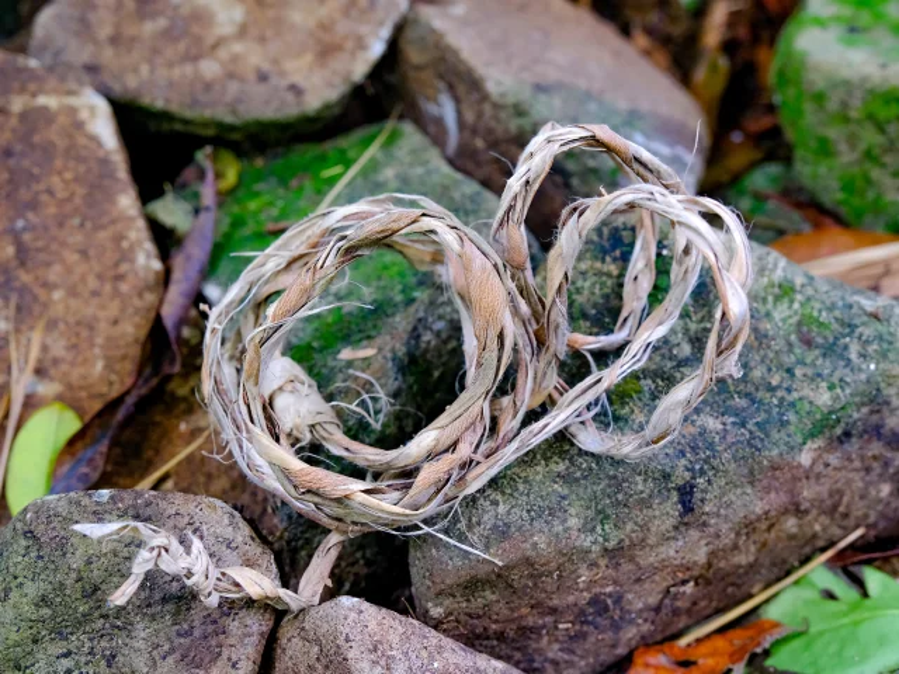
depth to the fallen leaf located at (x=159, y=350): 0.325 metres
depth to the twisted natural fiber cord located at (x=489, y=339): 0.249 metres
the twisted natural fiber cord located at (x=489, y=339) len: 0.112 metres
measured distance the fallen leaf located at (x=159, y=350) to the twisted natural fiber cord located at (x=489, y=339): 0.112 metres
